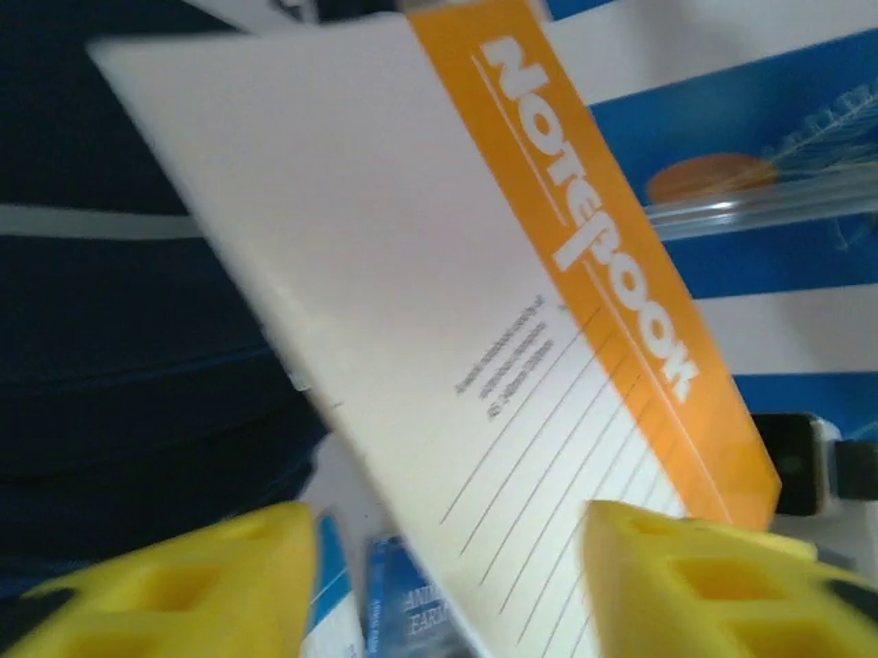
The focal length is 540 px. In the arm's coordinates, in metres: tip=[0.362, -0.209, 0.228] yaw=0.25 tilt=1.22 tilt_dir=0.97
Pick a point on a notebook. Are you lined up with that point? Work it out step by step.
Notebook: at (453, 315)
Going straight down, the gripper lands at: (385, 525)
Gap right in the picture ~ 0.017 m
Gap up in the picture ~ 0.043 m
Picture right, in the arm's axes = (cos(yaw), sin(yaw)) = (cos(0.25), sin(0.25)) = (0.969, 0.247)
Picture up, in the arm's axes = (-sin(yaw), cos(yaw)) = (-0.247, 0.969)
Move = gap right * picture right + gap up * picture up = 0.017 * (0.969, 0.247) + 0.043 * (-0.247, 0.969) = (0.006, 0.046) m
Goal = tip + move = (0.362, -0.209) + (0.006, 0.046) = (0.368, -0.163) m
Length of the move = sqrt(0.006**2 + 0.046**2) = 0.046 m
Lined up (within 0.02 m)? 0.046 >= 0.02, so no
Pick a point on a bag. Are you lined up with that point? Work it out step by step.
Bag: at (125, 358)
Going straight down, the gripper lands at: (385, 525)
Gap right in the picture ~ 0.032 m (measured parallel to the ground, though from here the point appears left of the landing spot)
Gap up in the picture ~ 0.047 m
Picture right, in the arm's axes = (cos(yaw), sin(yaw)) = (cos(0.25), sin(0.25)) = (0.969, 0.247)
Picture up, in the arm's axes = (-sin(yaw), cos(yaw)) = (-0.247, 0.969)
Move = gap right * picture right + gap up * picture up = 0.032 * (0.969, 0.247) + 0.047 * (-0.247, 0.969) = (0.019, 0.053) m
Goal = tip + move = (0.362, -0.209) + (0.019, 0.053) = (0.381, -0.156) m
Length of the move = sqrt(0.019**2 + 0.053**2) = 0.056 m
Lined up (within 0.02 m)? 0.056 >= 0.02, so no
